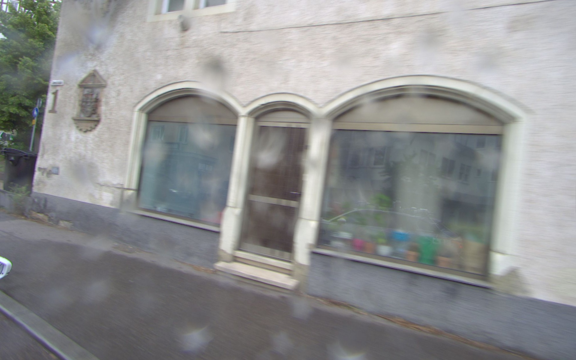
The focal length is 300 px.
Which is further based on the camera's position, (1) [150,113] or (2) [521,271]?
(1) [150,113]

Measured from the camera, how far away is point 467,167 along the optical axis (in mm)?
3948

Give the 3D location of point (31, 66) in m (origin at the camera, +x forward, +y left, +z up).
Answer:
(13.08, 11.39, 5.18)

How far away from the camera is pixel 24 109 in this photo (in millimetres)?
13597

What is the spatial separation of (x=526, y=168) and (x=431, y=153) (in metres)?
1.10

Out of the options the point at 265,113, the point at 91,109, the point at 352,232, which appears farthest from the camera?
the point at 91,109

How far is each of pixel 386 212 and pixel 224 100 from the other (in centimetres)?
300

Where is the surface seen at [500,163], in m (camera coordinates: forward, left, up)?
(3.37, -2.41, 0.27)

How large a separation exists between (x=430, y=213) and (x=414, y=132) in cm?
109

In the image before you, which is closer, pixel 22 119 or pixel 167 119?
pixel 167 119

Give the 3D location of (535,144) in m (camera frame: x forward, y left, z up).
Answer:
(3.17, -2.63, 0.45)

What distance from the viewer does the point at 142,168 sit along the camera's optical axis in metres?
5.60

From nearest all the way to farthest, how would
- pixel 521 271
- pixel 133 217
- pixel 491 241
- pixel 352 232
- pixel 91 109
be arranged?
pixel 521 271
pixel 491 241
pixel 352 232
pixel 133 217
pixel 91 109

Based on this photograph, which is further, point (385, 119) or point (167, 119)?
point (167, 119)

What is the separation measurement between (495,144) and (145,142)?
562cm

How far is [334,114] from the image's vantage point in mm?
4139

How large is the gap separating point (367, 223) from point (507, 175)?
1752mm

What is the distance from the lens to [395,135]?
3.97 m

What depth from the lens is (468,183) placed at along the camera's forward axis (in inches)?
157

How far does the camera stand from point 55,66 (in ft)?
21.5

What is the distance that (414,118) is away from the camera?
3850 millimetres

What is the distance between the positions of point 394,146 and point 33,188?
8.88 meters

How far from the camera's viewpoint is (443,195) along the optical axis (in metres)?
3.89
